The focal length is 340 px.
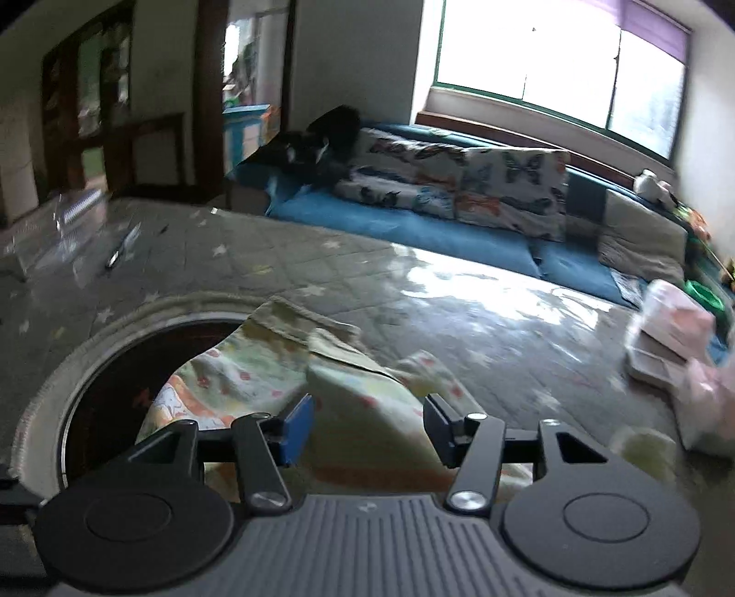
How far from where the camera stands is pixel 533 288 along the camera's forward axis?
41.6 cm

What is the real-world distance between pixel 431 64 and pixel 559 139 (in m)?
1.059

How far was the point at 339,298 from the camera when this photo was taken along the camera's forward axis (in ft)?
1.159

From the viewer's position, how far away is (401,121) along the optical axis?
68.74 inches

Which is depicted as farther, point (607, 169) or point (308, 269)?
point (607, 169)

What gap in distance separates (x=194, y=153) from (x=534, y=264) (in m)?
2.511

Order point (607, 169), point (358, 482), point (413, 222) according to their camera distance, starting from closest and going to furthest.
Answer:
1. point (358, 482)
2. point (413, 222)
3. point (607, 169)

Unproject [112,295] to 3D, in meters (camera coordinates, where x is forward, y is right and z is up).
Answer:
(0.319, -0.298, 0.027)

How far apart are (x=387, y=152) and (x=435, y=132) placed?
0.315 m

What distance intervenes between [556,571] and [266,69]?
4.641m

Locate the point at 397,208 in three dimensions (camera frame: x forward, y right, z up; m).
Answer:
(1.549, 0.142, 0.520)

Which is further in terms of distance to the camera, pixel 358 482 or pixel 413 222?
pixel 413 222

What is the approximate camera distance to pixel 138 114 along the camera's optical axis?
2058 mm

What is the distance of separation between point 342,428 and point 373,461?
0.027 metres

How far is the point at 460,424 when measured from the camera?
0.312 feet

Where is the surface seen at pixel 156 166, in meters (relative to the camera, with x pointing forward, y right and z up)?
(2.315, -1.810, 1.312)

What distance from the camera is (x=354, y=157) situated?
1692 mm

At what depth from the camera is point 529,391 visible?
270 mm

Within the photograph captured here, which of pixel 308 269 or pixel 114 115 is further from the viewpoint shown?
pixel 114 115

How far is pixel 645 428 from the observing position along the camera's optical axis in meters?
0.235

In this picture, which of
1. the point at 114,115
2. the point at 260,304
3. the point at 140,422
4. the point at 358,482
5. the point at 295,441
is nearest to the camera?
the point at 295,441

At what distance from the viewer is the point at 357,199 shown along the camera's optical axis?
62.29 inches

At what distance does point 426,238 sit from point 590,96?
6.776 ft
